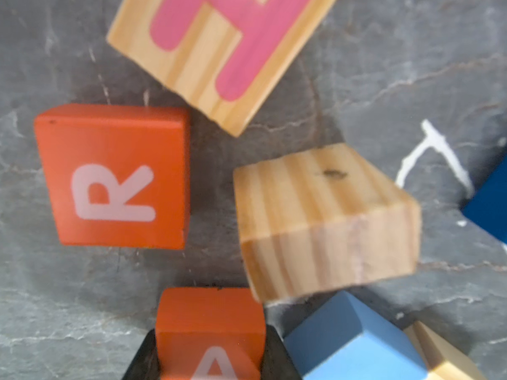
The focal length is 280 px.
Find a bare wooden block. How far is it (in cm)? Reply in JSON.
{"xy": [328, 224], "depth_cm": 4.7}
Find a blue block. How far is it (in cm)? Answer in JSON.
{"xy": [359, 364], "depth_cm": 8.2}
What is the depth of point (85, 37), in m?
0.063
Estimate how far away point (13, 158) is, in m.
0.075
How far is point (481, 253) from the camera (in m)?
0.084
